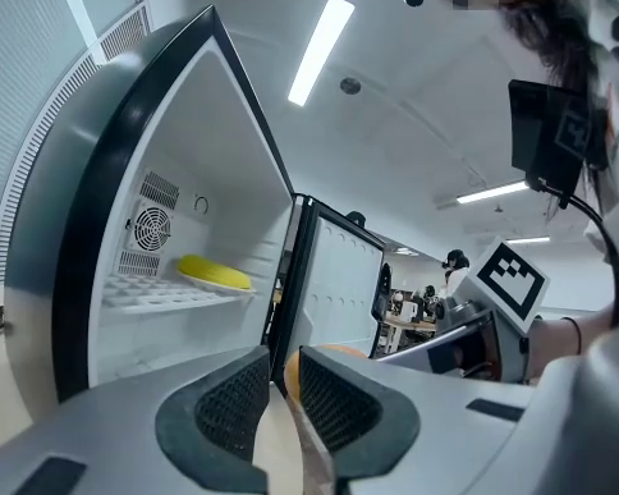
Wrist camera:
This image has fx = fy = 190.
range to the point at column 311, row 234: 456 mm
the point at column 326, row 321 z distance from camera: 506 mm
d(the point at column 413, row 274, the point at column 197, row 134): 5032 mm
camera-to-point at column 430, row 187 distance: 4034 mm
the point at column 179, row 123 distance from lens: 186 mm
range delta the point at column 413, row 274 minus the point at column 197, row 134: 4201 mm
the point at column 172, row 218 observed depth: 325 mm
